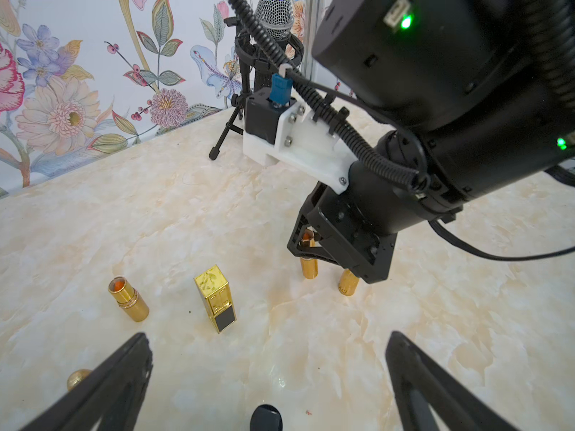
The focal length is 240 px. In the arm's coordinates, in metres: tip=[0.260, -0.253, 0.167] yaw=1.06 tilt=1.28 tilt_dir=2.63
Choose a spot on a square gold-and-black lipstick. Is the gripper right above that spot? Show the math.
Square gold-and-black lipstick: at (215, 299)
Spot straight below the gripper: (269, 400)
Offset right in the picture ≈ -0.047 m
Offset up in the picture ≈ 0.071 m
Picture right, in the arm's axes = (cos(yaw), sin(yaw)) = (cos(1.06), sin(1.06)) = (0.489, 0.872)
Picture up, in the arm's axes = (-sin(yaw), cos(yaw)) = (-0.872, 0.489)
Move = offset right · picture right + offset up · picture up = -0.047 · (0.489, 0.872) + 0.071 · (-0.872, 0.489) = (-0.085, -0.006) m
Goal = tip + move = (0.260, -0.253) + (-0.085, -0.006) = (0.175, -0.259) m
Distance to move = √((-0.085)² + (-0.006)²) = 0.085 m
Lined up (within 0.02 m)? 0.085 ≥ 0.02, so no
